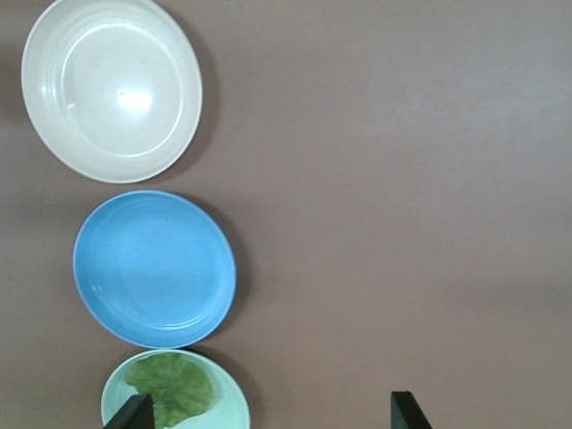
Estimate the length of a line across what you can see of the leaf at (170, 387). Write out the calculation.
Physical size ≈ 9.8 cm
Edges: (155, 354), (185, 418)
Apparent size = √((185 − 155)² + (418 − 354)²) = 71 px
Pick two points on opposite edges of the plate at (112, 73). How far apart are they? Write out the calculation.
Physical size ≈ 20.1 cm
Edges: (23, 91), (201, 91)
Apparent size = 201 − 23 = 178 px
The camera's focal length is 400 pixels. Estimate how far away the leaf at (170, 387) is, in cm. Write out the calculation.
Depth = focal length × physical size / apparent size = 400 × 9.8 / 71 = 55.2 cm
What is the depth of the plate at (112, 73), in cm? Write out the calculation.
Depth = focal length × physical size / apparent size = 400 × 20.1 / 178 = 45.2 cm
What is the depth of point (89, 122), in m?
0.464
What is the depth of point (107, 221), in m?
0.483
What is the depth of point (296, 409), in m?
0.543
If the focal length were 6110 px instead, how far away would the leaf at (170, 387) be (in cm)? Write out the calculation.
Depth = focal length × physical size / apparent size = 6110 × 9.8 / 71 = 843.4 cm
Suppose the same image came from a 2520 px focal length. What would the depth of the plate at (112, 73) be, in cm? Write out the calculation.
Depth = focal length × physical size / apparent size = 2520 × 20.1 / 178 = 284.6 cm
